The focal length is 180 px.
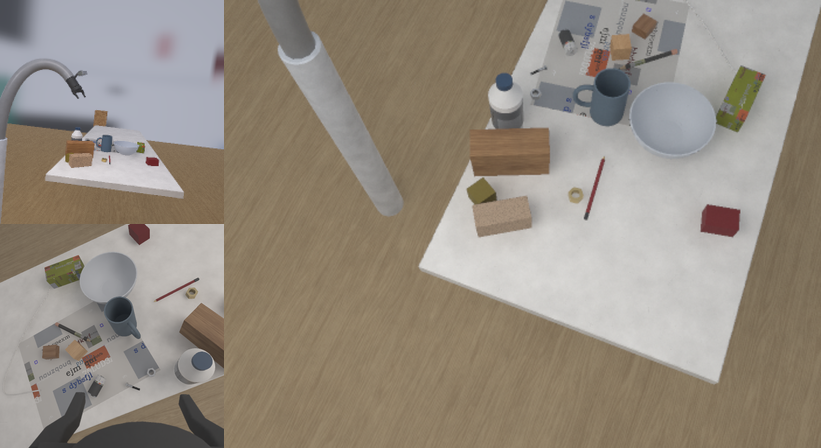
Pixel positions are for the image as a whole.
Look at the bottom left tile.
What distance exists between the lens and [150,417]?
3.676ft

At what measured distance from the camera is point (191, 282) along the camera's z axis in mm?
482

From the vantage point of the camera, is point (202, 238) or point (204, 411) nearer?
point (202, 238)

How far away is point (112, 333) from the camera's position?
19.45 inches

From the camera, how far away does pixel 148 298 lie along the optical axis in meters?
0.503

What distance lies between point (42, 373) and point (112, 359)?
0.202 meters

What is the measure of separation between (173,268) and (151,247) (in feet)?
0.345

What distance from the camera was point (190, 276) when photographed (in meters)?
0.495

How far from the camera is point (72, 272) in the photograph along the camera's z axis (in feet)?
1.760

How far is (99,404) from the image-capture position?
0.445m

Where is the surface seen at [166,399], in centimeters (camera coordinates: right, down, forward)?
(34.5, 40.0, 113.3)

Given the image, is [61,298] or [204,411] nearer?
[61,298]

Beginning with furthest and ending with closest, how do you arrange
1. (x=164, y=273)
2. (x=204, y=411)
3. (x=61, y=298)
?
(x=204, y=411) > (x=61, y=298) > (x=164, y=273)

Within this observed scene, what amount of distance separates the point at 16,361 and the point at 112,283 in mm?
363

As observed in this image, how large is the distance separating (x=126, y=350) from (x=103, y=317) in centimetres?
12.1

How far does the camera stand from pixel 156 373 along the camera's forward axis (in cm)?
43.7

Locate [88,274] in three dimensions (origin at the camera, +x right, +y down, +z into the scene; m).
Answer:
(-0.068, -0.178, 0.523)
